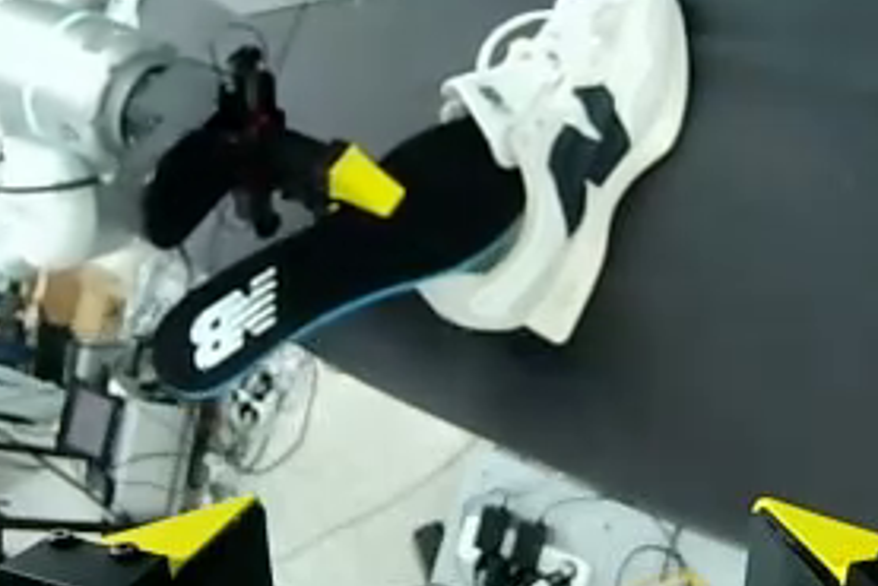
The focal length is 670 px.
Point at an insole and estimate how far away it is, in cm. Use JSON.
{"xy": [356, 258], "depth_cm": 35.6}
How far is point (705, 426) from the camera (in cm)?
39.6
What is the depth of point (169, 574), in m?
0.074
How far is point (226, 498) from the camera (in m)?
1.902
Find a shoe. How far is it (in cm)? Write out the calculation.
Pixel: (575, 96)
Endpoints: (444, 86), (631, 186)
Span in pixels = √((631 − 444)² + (186 − 86)²) = 212 px
True span ≈ 14.1 cm
Depth = focal length × true span ÷ span in pixels = 670 × 14.1 ÷ 212 = 44.6 cm
